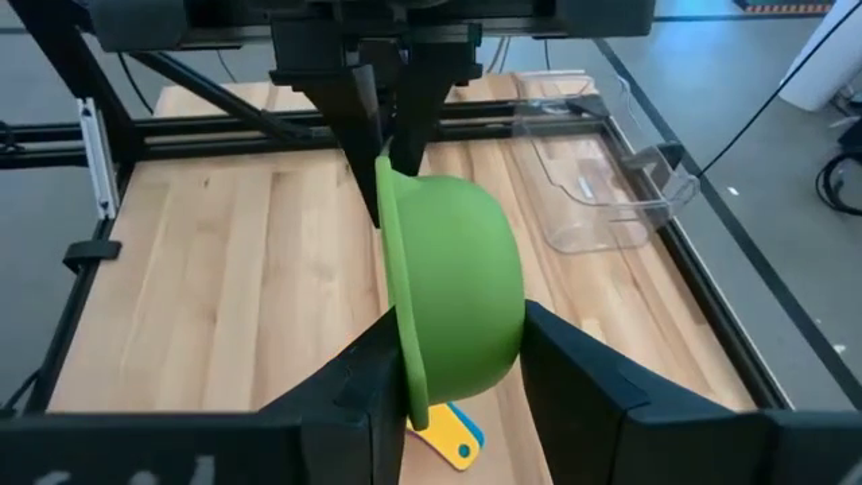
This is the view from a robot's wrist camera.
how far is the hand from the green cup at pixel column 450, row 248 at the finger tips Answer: Distance is 1.1 in.
